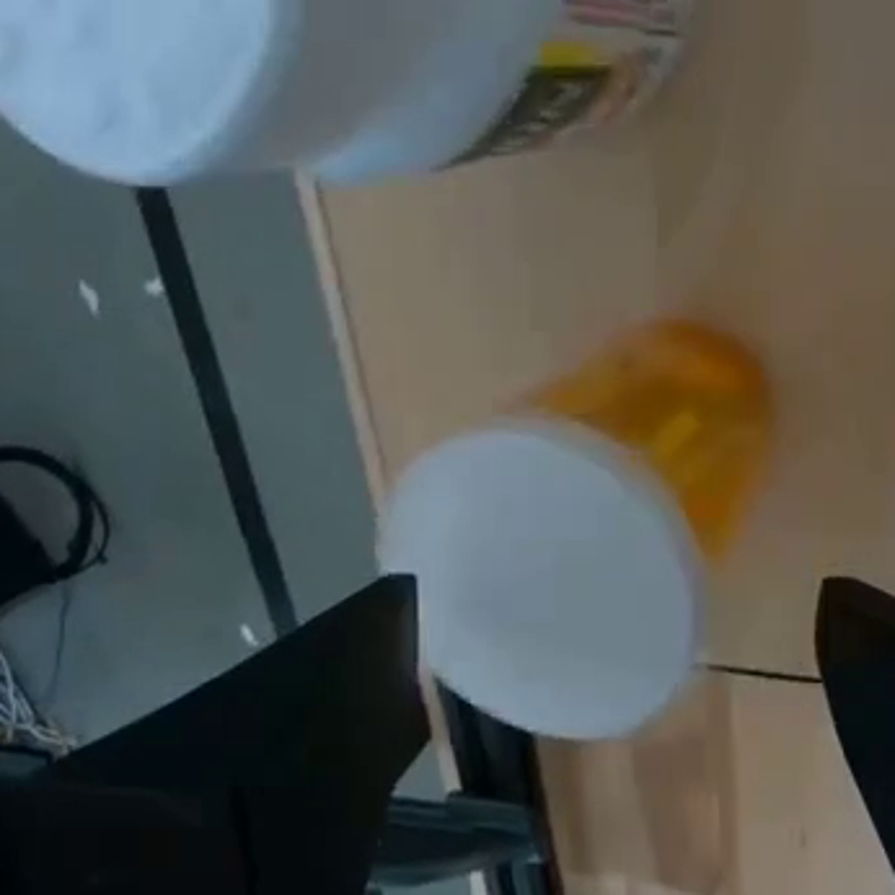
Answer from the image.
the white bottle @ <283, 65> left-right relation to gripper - Left.
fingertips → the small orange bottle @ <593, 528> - 1.9 cm.
